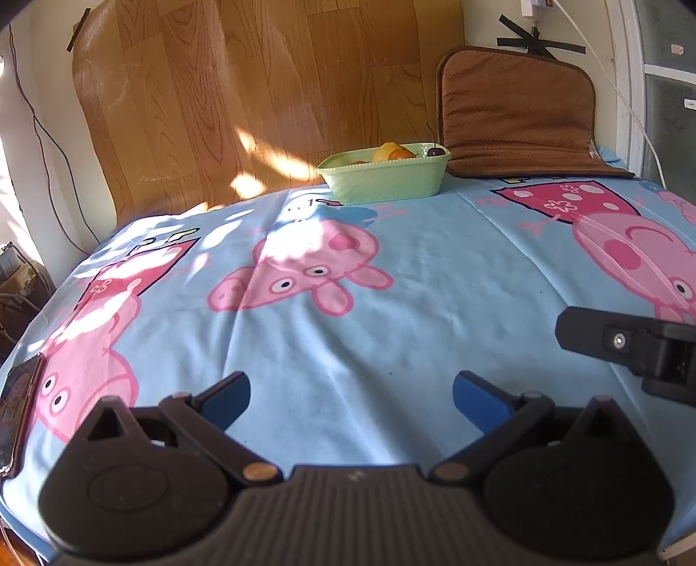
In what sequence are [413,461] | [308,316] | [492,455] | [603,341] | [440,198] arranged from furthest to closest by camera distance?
[440,198]
[308,316]
[413,461]
[603,341]
[492,455]

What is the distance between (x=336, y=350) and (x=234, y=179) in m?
0.495

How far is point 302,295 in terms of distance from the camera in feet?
0.801

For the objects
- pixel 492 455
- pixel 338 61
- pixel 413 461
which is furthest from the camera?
pixel 338 61

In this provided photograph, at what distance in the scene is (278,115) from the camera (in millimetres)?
488

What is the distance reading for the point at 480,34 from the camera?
1.342 feet

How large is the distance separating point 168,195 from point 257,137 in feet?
0.734

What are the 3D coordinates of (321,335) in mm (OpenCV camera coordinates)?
(-22, 22, 206)

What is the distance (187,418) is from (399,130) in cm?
57.8

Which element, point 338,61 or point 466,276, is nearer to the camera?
point 466,276

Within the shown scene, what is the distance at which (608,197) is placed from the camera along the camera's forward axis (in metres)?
0.327

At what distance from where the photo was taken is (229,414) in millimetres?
112

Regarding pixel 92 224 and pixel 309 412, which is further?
pixel 92 224

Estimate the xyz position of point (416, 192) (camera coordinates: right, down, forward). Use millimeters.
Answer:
(75, -133, 381)

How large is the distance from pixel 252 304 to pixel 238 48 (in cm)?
47.6

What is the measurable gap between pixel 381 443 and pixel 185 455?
0.102 meters

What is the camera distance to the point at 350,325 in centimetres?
21.0

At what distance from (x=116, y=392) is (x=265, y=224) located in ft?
0.871

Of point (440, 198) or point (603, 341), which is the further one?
point (440, 198)

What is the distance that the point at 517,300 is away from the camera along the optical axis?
0.662ft

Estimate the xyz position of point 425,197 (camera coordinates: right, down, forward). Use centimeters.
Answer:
(8.5, -12.6, 38.1)

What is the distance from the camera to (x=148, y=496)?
45 millimetres

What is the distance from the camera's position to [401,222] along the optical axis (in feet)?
1.075
